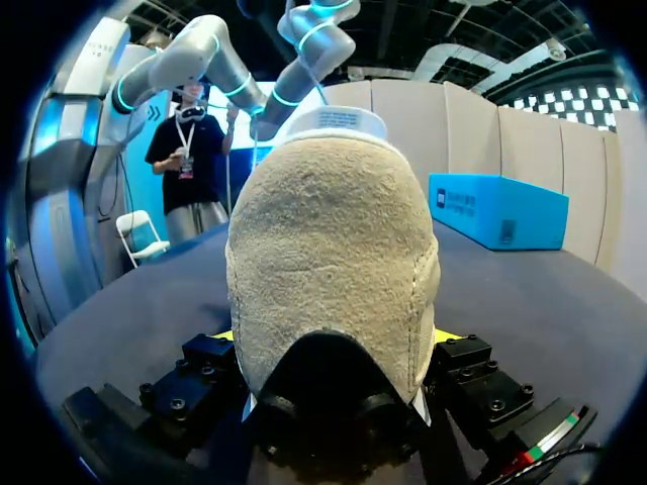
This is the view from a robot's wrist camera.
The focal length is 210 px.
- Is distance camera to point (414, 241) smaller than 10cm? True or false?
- true
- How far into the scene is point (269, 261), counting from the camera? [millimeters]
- Point (269, 261) sits about 61mm away.
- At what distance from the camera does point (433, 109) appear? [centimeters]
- 144cm from the camera.
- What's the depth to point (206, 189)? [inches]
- That's 40in.
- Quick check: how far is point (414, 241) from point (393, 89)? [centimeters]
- About 210cm, straight-line.
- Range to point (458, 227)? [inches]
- It's roughly 18in from the lens.
